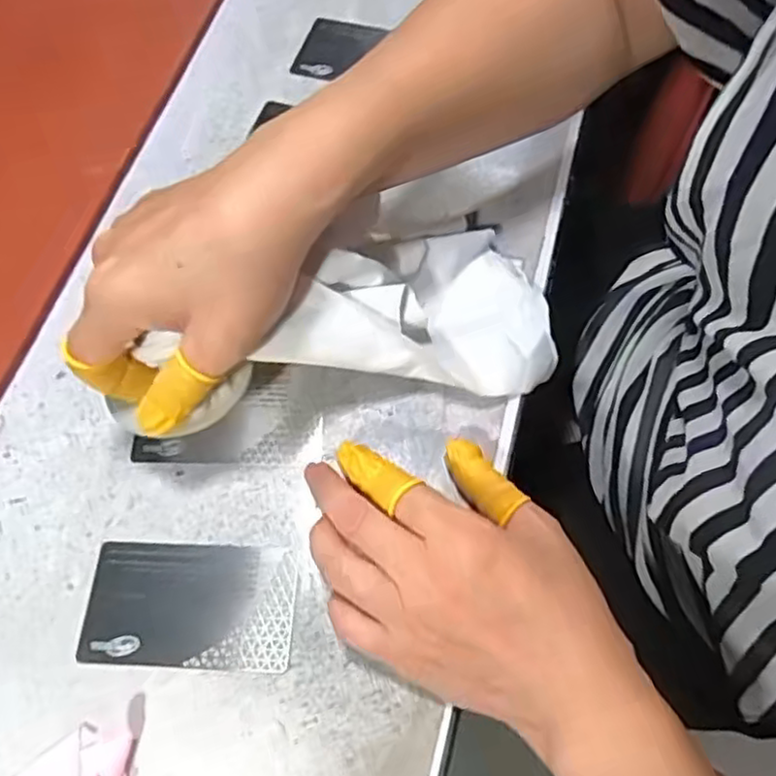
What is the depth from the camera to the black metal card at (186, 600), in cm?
29.6
